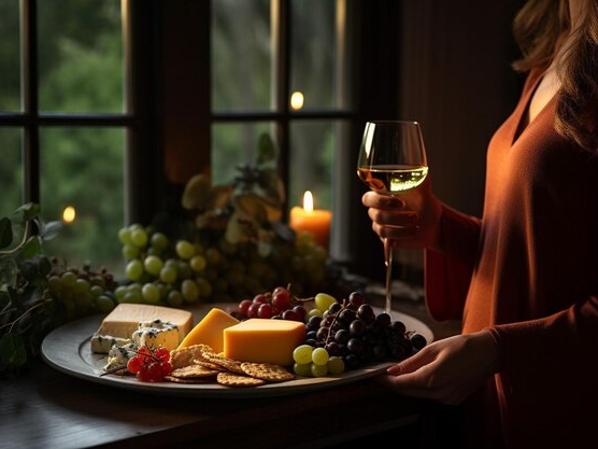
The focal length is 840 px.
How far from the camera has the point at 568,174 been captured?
1.32m

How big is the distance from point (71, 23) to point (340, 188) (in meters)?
3.26

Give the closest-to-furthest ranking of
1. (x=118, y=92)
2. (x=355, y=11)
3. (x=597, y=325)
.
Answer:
(x=597, y=325), (x=355, y=11), (x=118, y=92)

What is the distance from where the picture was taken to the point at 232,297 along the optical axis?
5.83 ft

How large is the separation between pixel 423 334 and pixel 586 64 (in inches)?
20.3

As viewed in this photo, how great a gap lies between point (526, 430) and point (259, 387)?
479 millimetres

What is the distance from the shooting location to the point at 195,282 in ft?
5.63

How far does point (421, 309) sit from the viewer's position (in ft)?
6.22

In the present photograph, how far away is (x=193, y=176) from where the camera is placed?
1905mm

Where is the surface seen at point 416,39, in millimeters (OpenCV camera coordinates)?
(304, -477, 2167)

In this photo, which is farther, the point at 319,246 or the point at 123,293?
the point at 319,246

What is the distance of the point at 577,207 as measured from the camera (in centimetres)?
132

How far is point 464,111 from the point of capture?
216cm

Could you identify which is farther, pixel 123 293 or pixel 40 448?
pixel 123 293

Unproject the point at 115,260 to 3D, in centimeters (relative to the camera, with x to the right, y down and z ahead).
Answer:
(-86, 17, 394)

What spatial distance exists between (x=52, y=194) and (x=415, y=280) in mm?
3917

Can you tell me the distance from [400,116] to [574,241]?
99 centimetres

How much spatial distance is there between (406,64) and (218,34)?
656 mm

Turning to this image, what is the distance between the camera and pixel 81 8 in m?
4.94

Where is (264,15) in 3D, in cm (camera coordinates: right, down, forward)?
(-9, -53, 213)

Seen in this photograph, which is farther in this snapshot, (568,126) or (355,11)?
(355,11)

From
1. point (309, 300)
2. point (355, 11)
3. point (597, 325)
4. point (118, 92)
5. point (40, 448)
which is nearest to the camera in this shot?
point (40, 448)

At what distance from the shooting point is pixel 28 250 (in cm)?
143
